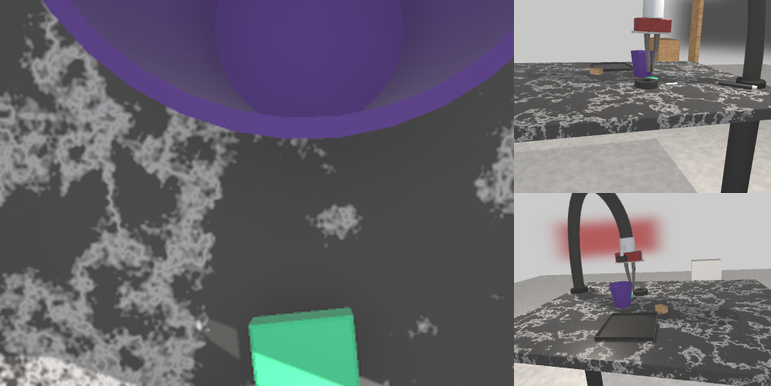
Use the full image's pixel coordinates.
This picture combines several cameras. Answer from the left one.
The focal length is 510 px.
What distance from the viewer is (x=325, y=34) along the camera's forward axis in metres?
0.158

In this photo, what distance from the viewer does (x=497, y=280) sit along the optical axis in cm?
15.2

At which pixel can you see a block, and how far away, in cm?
(304, 361), 14.3 cm

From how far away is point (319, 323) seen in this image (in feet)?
0.471

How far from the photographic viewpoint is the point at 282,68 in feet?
0.522

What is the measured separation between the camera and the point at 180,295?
0.163m

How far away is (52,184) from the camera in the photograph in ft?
0.556
